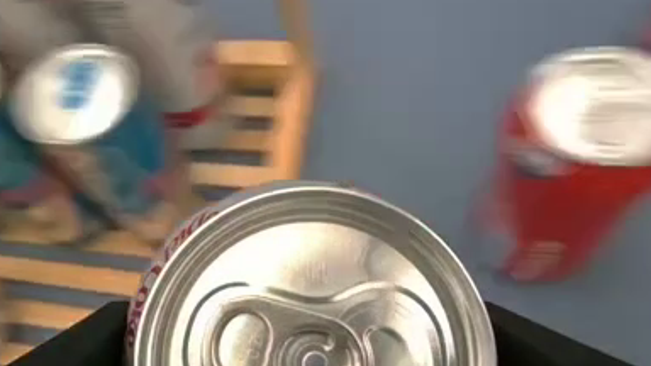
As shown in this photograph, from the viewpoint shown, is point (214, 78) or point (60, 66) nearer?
point (60, 66)

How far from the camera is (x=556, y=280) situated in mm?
334

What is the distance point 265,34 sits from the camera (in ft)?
1.449

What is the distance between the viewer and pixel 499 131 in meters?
0.388

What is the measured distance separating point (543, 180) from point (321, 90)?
209 mm

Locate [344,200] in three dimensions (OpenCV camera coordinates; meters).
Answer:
(0.003, 0.004, 0.108)

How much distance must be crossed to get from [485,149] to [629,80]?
14.5 cm

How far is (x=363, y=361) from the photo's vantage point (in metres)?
0.100

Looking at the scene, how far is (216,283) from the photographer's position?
0.100 metres

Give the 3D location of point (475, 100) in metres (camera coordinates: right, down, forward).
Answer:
(0.101, -0.055, 0.400)

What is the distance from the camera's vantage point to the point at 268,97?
0.394 metres

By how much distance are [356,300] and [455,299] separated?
0.018m

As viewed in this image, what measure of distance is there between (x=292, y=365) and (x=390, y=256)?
0.091 ft

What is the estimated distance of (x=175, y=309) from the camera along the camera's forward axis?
0.315 ft

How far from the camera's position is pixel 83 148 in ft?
0.775

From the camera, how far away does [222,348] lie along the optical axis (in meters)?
0.098

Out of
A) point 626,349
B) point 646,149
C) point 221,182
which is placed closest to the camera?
point 646,149

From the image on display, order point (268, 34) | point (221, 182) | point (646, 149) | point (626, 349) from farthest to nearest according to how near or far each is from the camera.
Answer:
point (268, 34)
point (221, 182)
point (626, 349)
point (646, 149)

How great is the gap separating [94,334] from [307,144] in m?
0.314

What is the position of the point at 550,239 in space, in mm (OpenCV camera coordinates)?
(101, 27, 265)

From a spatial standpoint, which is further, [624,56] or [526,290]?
[526,290]

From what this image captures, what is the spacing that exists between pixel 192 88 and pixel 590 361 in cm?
26.8

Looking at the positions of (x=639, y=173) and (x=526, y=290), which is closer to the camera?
(x=639, y=173)
